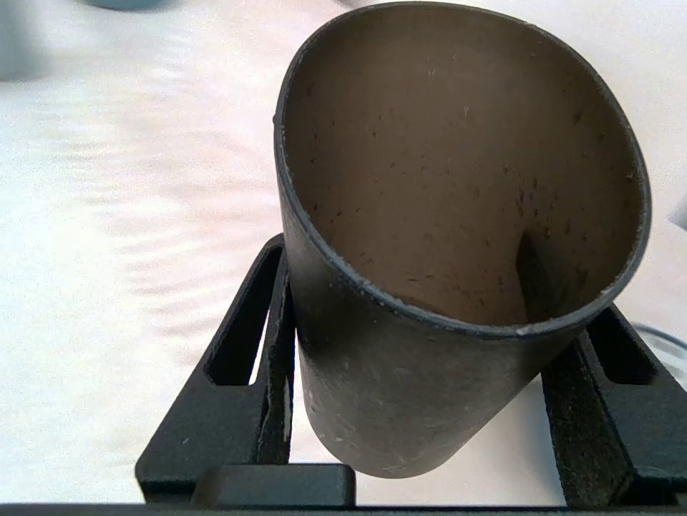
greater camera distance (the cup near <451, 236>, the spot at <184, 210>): spot at <184, 210>
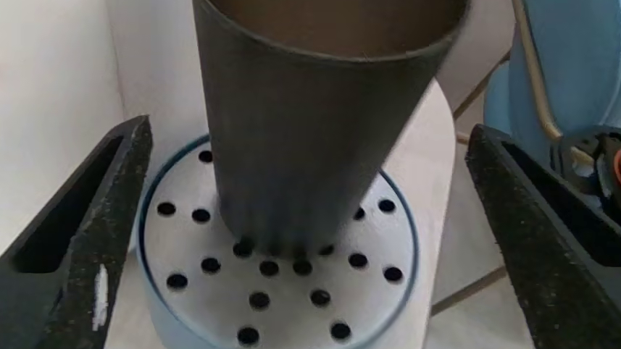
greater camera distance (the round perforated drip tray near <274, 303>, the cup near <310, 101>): round perforated drip tray
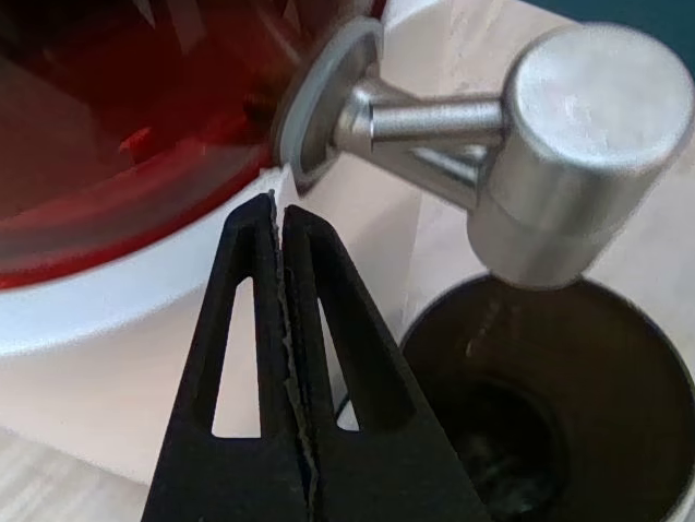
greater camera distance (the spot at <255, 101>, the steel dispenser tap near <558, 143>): spot at <255, 101>
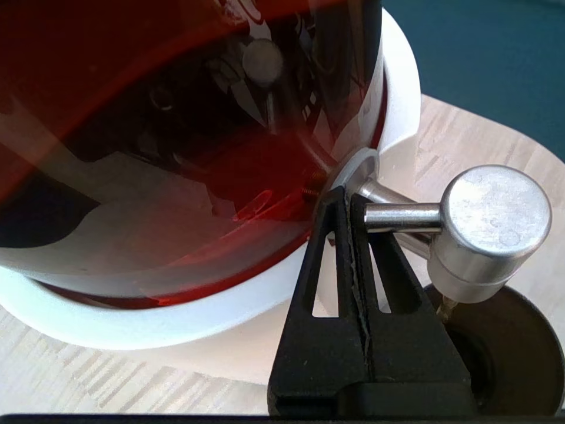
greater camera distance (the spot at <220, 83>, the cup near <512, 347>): cup near <512, 347>
